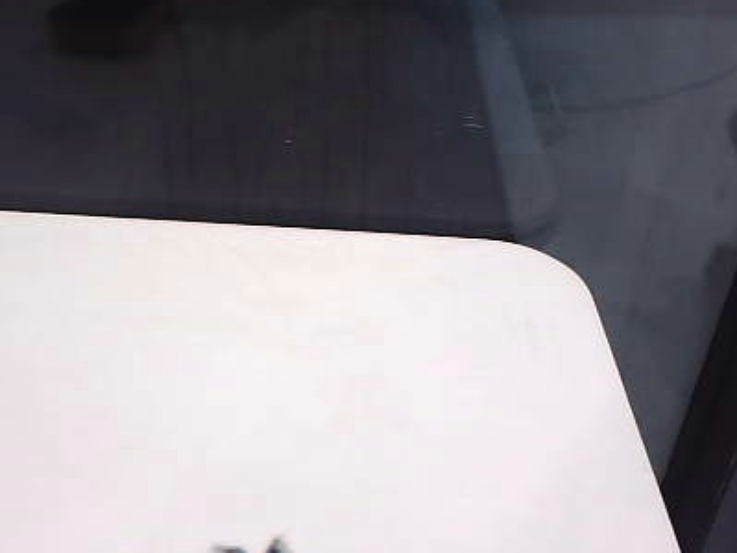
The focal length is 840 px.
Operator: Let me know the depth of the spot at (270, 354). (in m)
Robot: Approx. 0.382 m.
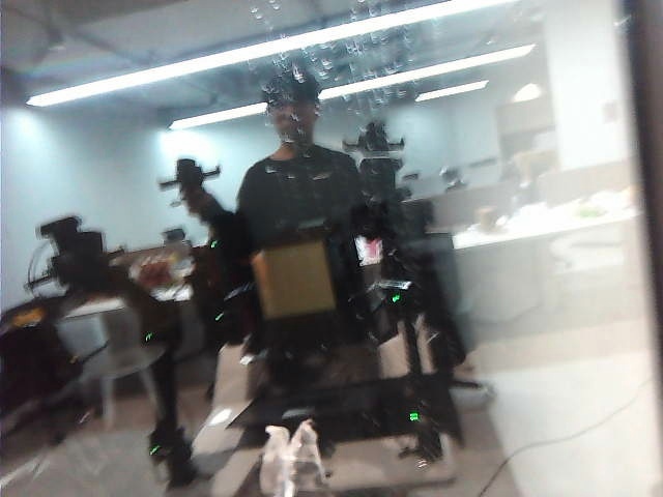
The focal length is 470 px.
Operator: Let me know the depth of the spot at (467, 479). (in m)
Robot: Approx. 1.011 m.
